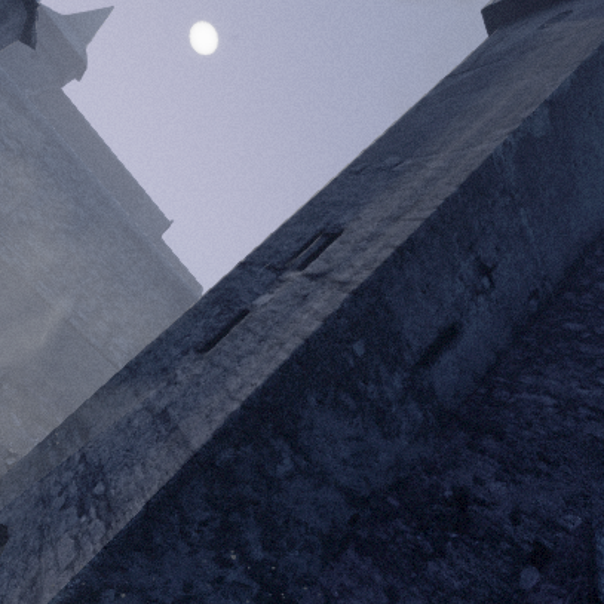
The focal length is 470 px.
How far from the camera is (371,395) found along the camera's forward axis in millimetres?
5359

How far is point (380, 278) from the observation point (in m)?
5.20

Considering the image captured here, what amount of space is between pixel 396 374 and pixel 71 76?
41132mm

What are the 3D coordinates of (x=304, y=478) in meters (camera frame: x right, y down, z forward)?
(0.04, 1.96, 5.02)

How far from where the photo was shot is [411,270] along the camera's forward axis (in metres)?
5.41

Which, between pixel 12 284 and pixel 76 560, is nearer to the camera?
pixel 76 560

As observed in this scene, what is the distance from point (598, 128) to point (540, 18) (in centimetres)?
330

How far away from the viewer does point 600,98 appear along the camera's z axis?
6.72 meters

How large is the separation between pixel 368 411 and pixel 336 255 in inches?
77.6

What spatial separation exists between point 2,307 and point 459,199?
2126cm

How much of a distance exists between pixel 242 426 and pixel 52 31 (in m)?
40.3

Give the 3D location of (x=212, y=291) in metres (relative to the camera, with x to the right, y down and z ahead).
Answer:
(-1.39, -0.12, 7.58)

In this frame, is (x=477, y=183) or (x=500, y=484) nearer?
(x=500, y=484)

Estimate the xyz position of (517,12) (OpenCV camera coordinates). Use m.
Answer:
(4.11, -5.41, 9.79)

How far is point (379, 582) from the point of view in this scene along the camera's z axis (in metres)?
4.87

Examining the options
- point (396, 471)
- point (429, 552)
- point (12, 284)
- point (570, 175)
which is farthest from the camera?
point (12, 284)

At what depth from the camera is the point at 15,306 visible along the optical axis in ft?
69.2

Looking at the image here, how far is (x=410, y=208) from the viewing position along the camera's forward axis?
19.3ft

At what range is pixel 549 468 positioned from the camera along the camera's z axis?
4877 millimetres

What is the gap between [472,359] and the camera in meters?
6.18

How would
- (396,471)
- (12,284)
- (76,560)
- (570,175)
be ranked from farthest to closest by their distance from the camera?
(12,284), (570,175), (396,471), (76,560)

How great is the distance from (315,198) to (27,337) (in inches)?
727

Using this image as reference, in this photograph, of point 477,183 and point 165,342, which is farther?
point 165,342
